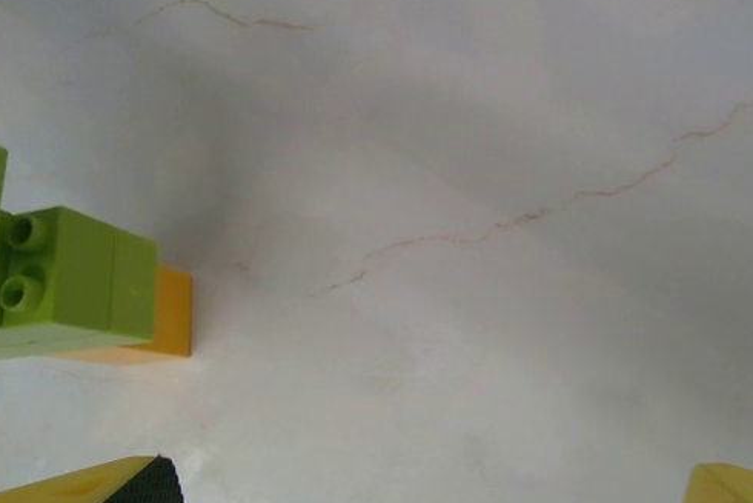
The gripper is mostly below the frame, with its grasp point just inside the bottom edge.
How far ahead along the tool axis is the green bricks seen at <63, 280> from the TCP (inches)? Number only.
2.7
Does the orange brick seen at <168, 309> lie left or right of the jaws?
left
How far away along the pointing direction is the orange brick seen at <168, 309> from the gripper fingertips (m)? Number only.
0.118
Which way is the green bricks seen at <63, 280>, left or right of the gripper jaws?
left
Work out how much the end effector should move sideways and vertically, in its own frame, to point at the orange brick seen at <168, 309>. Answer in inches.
3.7 to the left and 1.5 down
